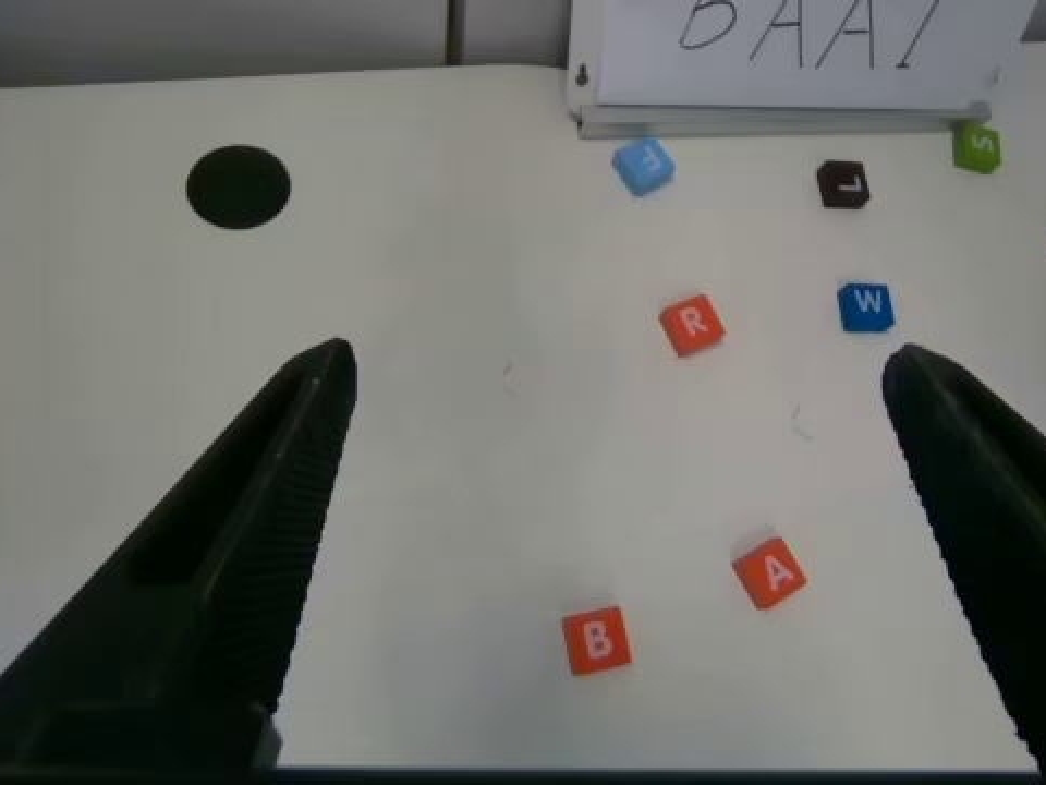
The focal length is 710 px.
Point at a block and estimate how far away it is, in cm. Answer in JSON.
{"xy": [596, 631], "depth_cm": 36.5}
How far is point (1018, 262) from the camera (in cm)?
52.1
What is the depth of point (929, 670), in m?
0.41
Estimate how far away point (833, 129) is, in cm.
51.7
